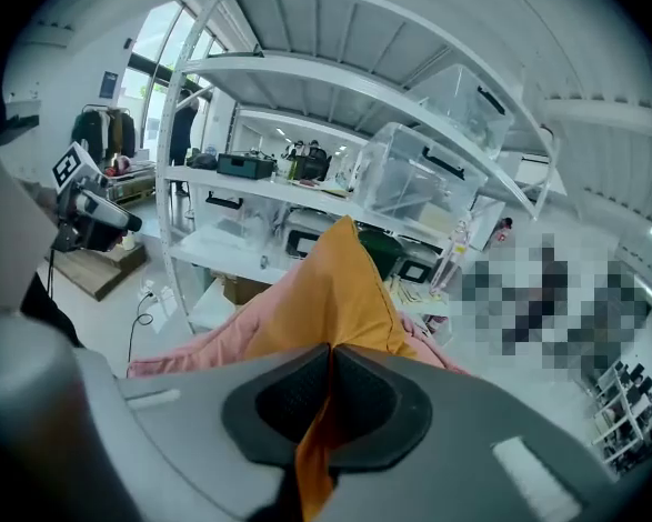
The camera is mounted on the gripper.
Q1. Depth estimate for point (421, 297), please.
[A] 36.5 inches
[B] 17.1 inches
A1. [A] 36.5 inches

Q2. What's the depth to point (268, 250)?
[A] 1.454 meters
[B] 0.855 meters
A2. [B] 0.855 meters

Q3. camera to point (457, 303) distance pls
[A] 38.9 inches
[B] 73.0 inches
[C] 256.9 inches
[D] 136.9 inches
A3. [A] 38.9 inches

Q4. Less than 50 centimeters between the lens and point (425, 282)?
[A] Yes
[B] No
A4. [B] No

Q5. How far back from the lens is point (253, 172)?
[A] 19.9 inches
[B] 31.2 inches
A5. [A] 19.9 inches

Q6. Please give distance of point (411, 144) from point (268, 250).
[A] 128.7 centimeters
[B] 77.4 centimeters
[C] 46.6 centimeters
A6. [B] 77.4 centimeters

